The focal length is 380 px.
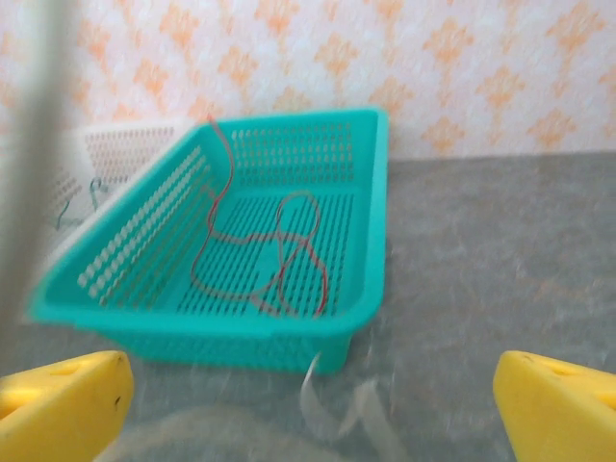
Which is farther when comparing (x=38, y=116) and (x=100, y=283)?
(x=38, y=116)

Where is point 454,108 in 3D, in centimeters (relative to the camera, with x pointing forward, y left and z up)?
(51.7, -19.7, 16.5)

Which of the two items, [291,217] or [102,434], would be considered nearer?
[102,434]

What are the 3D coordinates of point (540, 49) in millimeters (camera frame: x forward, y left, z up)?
(457, -280, 219)

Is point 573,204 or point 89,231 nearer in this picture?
point 89,231

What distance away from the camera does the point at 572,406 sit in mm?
68

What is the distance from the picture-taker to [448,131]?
0.537 m

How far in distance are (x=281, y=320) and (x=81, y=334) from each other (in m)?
0.275

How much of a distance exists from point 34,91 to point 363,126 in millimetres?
554

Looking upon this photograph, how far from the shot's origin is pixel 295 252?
0.429 m

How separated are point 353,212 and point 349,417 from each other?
0.255m

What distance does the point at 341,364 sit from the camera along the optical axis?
294 millimetres

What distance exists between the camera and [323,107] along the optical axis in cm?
54.9

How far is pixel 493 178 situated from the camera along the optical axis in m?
0.498

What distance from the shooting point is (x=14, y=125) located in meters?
0.669

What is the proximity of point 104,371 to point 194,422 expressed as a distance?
0.795 feet

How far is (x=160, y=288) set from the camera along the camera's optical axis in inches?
15.41

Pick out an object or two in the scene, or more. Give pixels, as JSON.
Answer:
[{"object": "reddish-brown cable", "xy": [279, 254]}]
